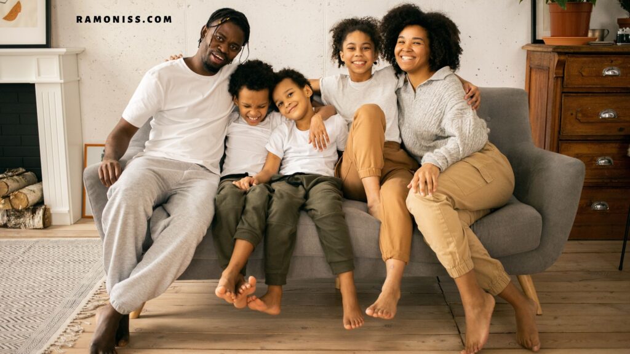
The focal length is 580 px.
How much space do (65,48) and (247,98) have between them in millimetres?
1461

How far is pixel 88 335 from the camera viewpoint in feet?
6.73

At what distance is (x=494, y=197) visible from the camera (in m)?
2.06

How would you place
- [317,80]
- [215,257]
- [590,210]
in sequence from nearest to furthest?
[215,257], [317,80], [590,210]

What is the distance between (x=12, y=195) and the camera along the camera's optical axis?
3.31m

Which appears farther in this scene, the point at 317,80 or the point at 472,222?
the point at 317,80

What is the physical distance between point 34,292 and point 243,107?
1.16 metres

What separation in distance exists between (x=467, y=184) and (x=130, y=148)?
1.36m

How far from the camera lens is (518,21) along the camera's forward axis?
11.0ft

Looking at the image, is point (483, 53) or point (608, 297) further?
point (483, 53)

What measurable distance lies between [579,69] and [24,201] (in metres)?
3.08

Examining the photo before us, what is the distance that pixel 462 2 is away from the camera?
3312mm

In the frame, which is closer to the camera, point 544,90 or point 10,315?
point 10,315

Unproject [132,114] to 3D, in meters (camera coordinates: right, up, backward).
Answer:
(-0.71, 0.24, -2.25)

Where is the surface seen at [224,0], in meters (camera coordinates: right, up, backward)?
(-0.52, 1.02, -3.36)

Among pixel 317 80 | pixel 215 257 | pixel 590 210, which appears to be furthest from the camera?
pixel 590 210

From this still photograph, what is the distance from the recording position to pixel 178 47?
11.2 ft

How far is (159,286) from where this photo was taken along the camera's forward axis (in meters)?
1.87

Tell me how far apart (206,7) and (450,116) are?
1.83 meters

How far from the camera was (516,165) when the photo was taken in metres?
2.34

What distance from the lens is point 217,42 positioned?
237 cm

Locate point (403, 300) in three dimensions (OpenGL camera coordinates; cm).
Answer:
(35, -49, -233)

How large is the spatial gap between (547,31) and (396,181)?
6.05 feet
